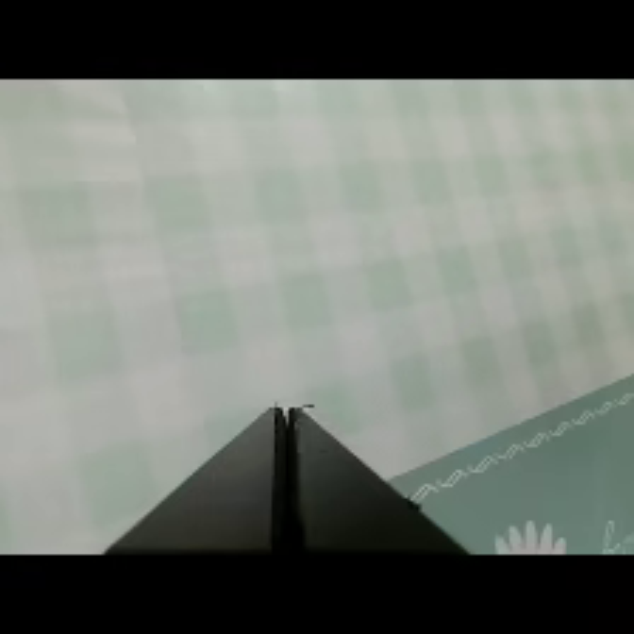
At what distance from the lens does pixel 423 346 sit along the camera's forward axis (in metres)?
0.52

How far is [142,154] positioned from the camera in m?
0.43

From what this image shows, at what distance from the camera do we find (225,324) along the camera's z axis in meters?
0.44

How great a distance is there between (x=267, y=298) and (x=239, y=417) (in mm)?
83

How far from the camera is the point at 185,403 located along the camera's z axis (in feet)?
1.35

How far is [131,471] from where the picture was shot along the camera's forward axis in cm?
38.7

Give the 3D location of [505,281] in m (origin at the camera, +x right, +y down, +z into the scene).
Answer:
(0.181, -0.040, 0.588)

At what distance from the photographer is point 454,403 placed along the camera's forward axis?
1.733 feet

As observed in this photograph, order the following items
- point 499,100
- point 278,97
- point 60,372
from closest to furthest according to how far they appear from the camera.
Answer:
point 60,372 < point 278,97 < point 499,100

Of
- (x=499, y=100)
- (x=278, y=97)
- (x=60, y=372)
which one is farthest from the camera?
(x=499, y=100)

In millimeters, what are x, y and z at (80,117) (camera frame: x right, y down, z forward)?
(-130, -128, 412)

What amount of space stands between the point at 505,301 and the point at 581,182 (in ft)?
0.61

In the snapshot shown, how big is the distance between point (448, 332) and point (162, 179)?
25.2 centimetres

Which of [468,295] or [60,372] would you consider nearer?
[60,372]

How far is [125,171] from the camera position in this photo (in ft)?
1.38

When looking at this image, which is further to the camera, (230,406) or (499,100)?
(499,100)

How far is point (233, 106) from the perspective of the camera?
0.47 metres

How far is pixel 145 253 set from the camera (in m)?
0.42

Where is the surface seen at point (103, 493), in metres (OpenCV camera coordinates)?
(-0.106, 0.092, 0.376)

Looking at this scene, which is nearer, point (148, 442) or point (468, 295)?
point (148, 442)

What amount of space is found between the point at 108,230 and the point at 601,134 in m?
0.55

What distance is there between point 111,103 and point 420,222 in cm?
25.4

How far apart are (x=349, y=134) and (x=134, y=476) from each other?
0.30 metres
